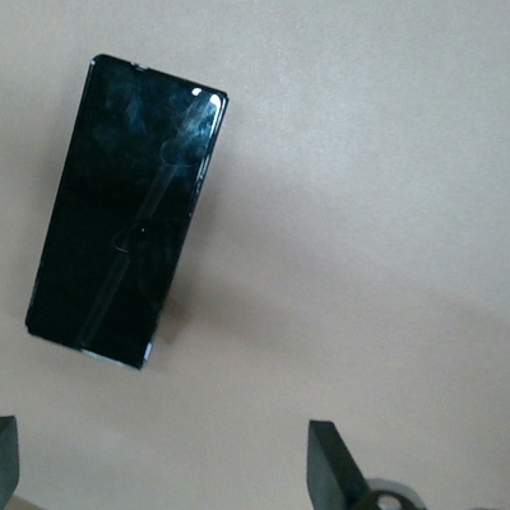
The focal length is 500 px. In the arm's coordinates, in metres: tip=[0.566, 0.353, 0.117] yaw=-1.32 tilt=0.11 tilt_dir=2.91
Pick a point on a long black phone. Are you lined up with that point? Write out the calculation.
Long black phone: pixel (147, 126)
Spot straight below the gripper: (188, 310)
Error right in the picture ≈ -0.016 m
Error up in the picture ≈ 0.101 m
Picture right, in the arm's axes = (cos(yaw), sin(yaw)) = (cos(-1.32), sin(-1.32)) = (0.248, -0.969)
Picture up, in the arm's axes = (-sin(yaw), cos(yaw)) = (0.969, 0.248)
Move = error right · picture right + error up · picture up = -0.016 · (0.248, -0.969) + 0.101 · (0.969, 0.248) = (0.094, 0.041) m
Goal = tip + move = (0.566, 0.353) + (0.094, 0.041) = (0.660, 0.394) m
Length of the move = √(0.094² + 0.041²) = 0.103 m
Lined up (within 0.02 m)? 0.103 ≥ 0.02, so no
